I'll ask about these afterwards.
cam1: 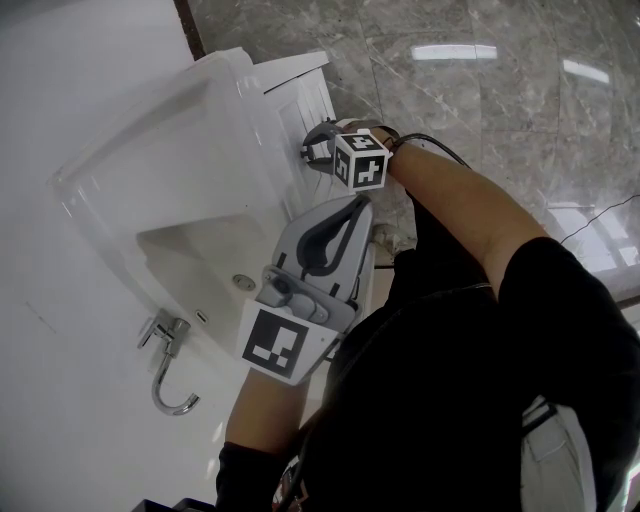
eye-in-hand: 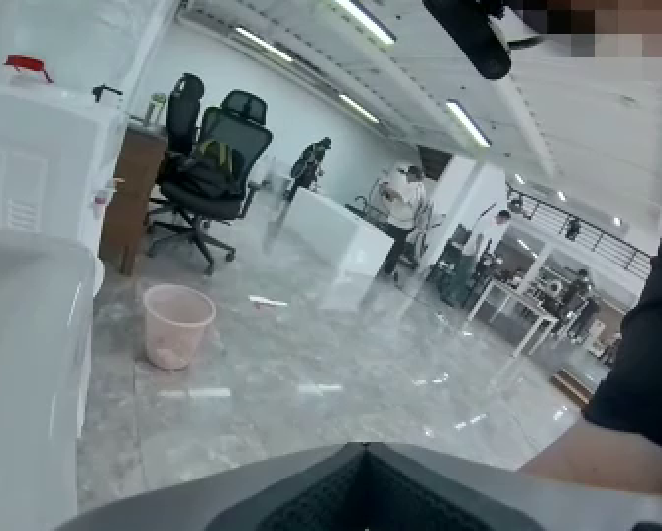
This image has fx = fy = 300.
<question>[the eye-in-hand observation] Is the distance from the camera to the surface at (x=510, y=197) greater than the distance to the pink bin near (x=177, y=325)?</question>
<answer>Yes.</answer>
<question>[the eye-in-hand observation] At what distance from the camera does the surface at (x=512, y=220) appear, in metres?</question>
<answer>5.18 m from the camera.</answer>
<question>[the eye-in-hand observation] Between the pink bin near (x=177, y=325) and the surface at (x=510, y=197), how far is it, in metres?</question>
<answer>Just about 6.17 m.</answer>
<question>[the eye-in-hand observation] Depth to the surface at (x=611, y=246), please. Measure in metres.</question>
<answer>About 3.89 m from the camera.</answer>
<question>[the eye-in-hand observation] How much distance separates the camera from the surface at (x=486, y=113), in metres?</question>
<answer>The depth is 4.16 m.</answer>
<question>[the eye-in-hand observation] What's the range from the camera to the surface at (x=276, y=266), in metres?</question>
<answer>2.69 m, roughly.</answer>
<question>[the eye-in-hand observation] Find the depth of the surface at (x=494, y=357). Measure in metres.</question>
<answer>3.21 m.</answer>
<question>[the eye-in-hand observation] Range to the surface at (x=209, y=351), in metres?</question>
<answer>It's 1.28 m away.</answer>
